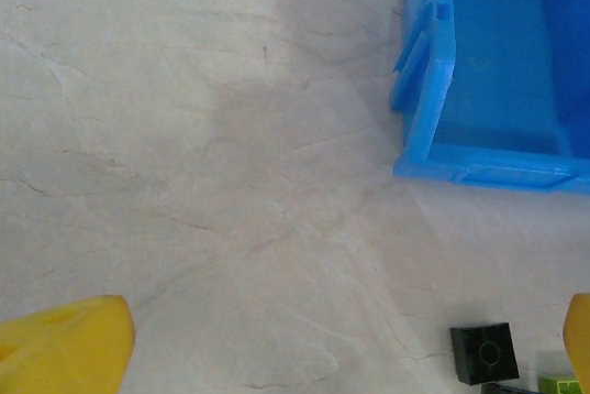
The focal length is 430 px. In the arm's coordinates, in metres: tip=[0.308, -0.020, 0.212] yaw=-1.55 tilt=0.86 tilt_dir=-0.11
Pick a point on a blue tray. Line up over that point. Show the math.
Blue tray: at (549, 68)
Going straight down, the gripper lands at: (299, 328)
Error right in the picture ≈ 0.202 m
Error up in the picture ≈ 0.201 m
Picture right, in the arm's axes = (cos(yaw), sin(yaw)) = (cos(-1.55), sin(-1.55)) = (0.021, -1.000)
Picture up, in the arm's axes = (-sin(yaw), cos(yaw)) = (1.000, 0.021)
Move = error right × picture right + error up × picture up = 0.202 × (0.021, -1.000) + 0.201 × (1.000, 0.021) = (0.205, -0.198) m
Goal = tip + move = (0.308, -0.020) + (0.205, -0.198) = (0.513, -0.218) m
Distance to move = √(0.205² + (-0.198)²) = 0.285 m
Lined up to begin with (within 0.02 m)? 0.285 ≥ 0.02, so no
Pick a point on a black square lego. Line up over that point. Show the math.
Black square lego: at (483, 349)
Going straight down, the gripper lands at: (299, 328)
Error right in the picture ≈ 0.111 m
Error up in the picture ≈ -0.012 m
Picture right, in the arm's axes = (cos(yaw), sin(yaw)) = (cos(-1.55), sin(-1.55)) = (0.021, -1.000)
Picture up, in the arm's axes = (-sin(yaw), cos(yaw)) = (1.000, 0.021)
Move = error right × picture right + error up × picture up = 0.111 × (0.021, -1.000) + (-0.012) × (1.000, 0.021) = (-0.010, -0.111) m
Goal = tip + move = (0.308, -0.020) + (-0.010, -0.111) = (0.298, -0.131) m
Distance to move = √((-0.010)² + (-0.111)²) = 0.111 m
Lined up to begin with (within 0.02 m)? 0.111 ≥ 0.02, so no
